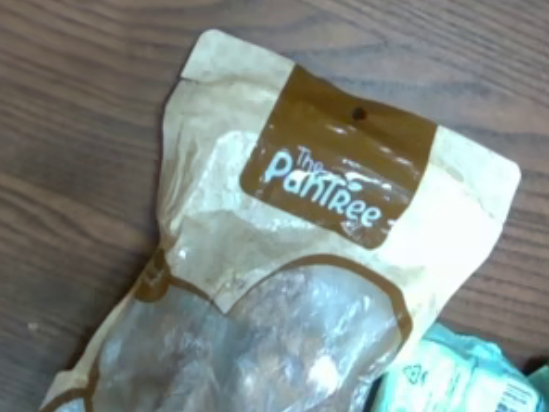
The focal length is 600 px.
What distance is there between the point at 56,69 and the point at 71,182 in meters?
0.05

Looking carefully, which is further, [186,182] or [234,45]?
[234,45]

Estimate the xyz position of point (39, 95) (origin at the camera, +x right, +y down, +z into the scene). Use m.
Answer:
(-0.105, -0.049, 0.264)

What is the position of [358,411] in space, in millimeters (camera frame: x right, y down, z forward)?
(37, 90, 269)

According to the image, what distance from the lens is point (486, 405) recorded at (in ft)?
0.91

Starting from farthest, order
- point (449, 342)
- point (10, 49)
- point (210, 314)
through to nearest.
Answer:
point (449, 342) → point (10, 49) → point (210, 314)

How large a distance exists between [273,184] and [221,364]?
0.248 feet

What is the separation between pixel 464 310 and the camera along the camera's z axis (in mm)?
296

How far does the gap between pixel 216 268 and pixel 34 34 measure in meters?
0.13

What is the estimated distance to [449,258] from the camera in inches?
10.57

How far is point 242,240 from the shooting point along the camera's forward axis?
0.803ft

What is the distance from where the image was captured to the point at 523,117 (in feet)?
0.96

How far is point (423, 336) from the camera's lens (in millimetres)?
281

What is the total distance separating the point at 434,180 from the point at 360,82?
58mm

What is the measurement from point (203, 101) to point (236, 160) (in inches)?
1.20

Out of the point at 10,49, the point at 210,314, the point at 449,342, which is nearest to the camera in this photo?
the point at 210,314

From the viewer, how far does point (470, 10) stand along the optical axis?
0.29 metres

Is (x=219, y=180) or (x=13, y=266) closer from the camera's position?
(x=219, y=180)

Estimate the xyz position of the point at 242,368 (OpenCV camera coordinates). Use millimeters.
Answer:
(-13, 65, 243)

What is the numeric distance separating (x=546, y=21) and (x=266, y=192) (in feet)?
0.53

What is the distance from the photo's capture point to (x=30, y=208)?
0.27m

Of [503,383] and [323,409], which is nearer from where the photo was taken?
[323,409]

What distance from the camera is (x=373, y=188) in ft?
0.84
